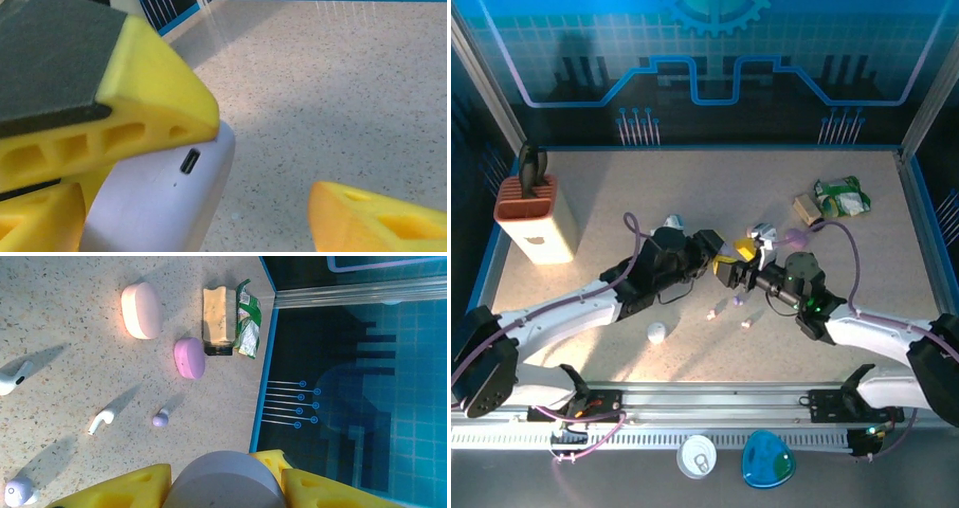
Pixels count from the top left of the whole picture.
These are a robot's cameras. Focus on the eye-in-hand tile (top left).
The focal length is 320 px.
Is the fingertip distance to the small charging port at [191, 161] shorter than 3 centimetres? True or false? True
